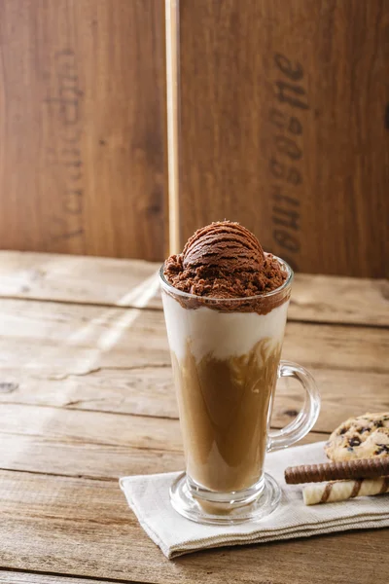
Operator: How far is the whipped cream layer near (220, 329) away from the glass mug handle near (304, 413)? No need to be exact.
Robot: Around 11 cm.
Operator: Kindly provide the distance between the chocolate ice cream scoop near (224, 264) and the spot at (380, 379). No need to be exact.
Robot: Around 27 cm.
Operator: Depth of the chocolate ice cream scoop near (224, 264) from the viewer? No need to be exact.
Robot: Around 76 cm.
